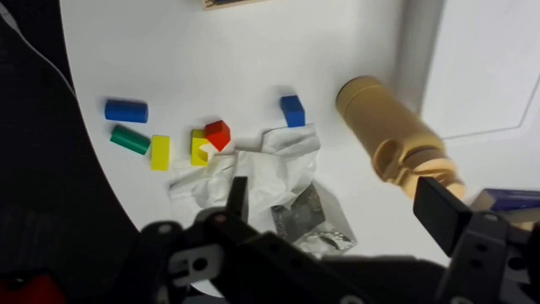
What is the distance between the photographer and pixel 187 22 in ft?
1.523

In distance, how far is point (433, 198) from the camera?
14.1cm

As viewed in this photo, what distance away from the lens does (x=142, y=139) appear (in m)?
0.545

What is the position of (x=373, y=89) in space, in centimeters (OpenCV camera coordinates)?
(17.4, -10.9, 53.3)

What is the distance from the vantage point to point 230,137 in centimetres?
56.7

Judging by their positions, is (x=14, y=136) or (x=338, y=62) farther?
(x=14, y=136)

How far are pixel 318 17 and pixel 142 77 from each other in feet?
0.980

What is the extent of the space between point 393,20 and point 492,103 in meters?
0.225

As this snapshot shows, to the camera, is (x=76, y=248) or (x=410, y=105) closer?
(x=410, y=105)

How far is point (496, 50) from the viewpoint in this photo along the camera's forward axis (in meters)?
0.473

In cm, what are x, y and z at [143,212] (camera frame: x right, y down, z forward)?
(-27.7, 12.7, 66.7)

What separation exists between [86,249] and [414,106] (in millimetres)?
1871

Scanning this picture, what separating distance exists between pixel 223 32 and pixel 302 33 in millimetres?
125

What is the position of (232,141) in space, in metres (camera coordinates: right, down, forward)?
(-0.078, -0.023, 0.601)

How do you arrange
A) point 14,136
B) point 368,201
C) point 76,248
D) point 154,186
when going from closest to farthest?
1. point 154,186
2. point 368,201
3. point 14,136
4. point 76,248

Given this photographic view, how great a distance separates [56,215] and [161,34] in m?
1.509

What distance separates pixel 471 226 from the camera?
0.110 meters

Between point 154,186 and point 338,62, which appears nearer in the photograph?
point 338,62

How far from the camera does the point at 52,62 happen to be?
1.137m

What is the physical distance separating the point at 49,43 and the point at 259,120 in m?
0.981

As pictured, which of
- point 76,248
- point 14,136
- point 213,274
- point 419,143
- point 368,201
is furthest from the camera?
point 76,248

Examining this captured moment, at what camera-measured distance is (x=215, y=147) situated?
1.862ft

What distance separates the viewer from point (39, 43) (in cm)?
109.2
